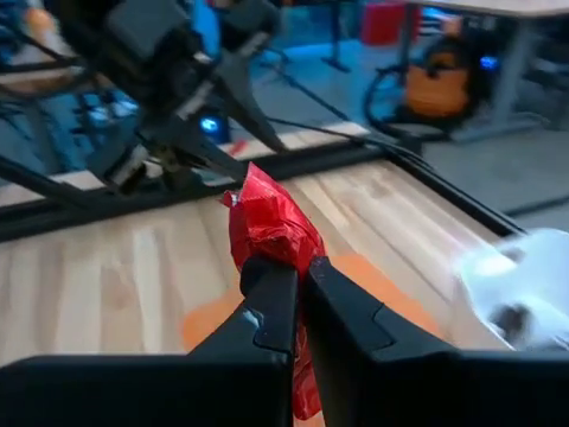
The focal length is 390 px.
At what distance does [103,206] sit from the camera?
552 millimetres

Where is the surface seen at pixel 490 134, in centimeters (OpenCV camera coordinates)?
(148.4, -57.0, 282.4)

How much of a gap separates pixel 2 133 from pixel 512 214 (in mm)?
2342

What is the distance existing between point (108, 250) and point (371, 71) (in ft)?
13.31

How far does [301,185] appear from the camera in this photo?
629mm

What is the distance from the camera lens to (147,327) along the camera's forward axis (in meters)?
0.39

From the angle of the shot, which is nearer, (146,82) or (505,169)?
(146,82)

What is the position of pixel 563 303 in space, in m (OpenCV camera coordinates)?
(0.278, 0.089, 0.392)

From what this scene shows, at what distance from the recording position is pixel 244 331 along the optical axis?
6.4 cm

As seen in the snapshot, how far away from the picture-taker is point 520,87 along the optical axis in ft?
10.63

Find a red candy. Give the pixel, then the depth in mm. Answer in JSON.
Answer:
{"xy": [274, 241], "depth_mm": 100}

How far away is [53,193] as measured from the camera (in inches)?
20.15

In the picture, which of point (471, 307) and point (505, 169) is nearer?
point (471, 307)

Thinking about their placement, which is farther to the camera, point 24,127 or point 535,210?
point 535,210

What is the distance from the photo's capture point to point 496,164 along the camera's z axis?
2.46m

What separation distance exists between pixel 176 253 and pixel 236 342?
453 millimetres

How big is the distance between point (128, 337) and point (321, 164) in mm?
411

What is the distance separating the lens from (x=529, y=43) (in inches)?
97.91
